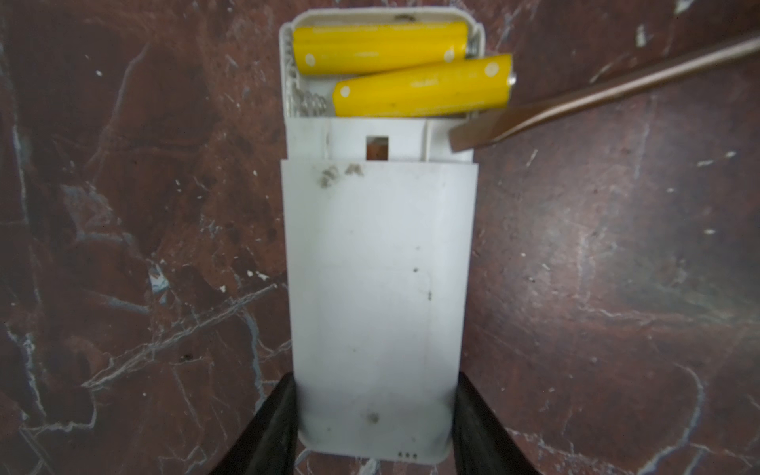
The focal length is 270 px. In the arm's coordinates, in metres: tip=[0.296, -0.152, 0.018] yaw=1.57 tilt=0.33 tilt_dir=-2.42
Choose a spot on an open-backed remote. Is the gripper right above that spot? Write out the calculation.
Open-backed remote: at (378, 267)
Going straight down, the gripper lands at: (376, 391)
Error right in the image ≈ 0.003 m
Error up in the image ≈ 0.046 m
Image right, in the arm's axes = (cos(yaw), sin(yaw)) = (cos(1.57), sin(1.57)) = (0.001, 1.000)
Image up, in the arm's axes = (-sin(yaw), cos(yaw)) = (-1.000, 0.001)
Move = error right · image right + error up · image up = 0.003 · (0.001, 1.000) + 0.046 · (-1.000, 0.001) = (-0.046, 0.003) m
Target = tip + move = (0.296, -0.152) + (-0.046, 0.003) = (0.250, -0.149) m
Distance to move = √((-0.046)² + 0.003²) = 0.046 m
Lined up (within 0.02 m)? 0.046 ≥ 0.02, so no
